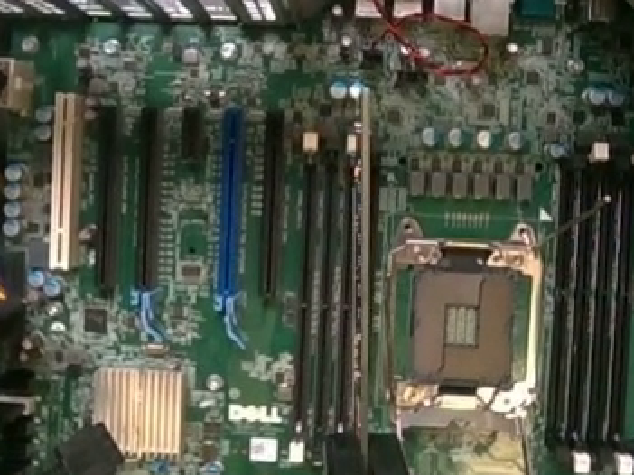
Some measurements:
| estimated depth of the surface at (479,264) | 35.2 centimeters. |
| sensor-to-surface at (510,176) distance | 34.6 centimeters. |
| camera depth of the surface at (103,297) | 35.9 centimeters. |
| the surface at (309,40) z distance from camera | 34.7 centimeters. |
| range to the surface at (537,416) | 35.9 centimeters. |
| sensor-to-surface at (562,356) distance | 35.5 centimeters. |
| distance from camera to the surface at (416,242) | 34.9 centimeters. |
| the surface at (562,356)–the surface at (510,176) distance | 9.3 centimeters. |
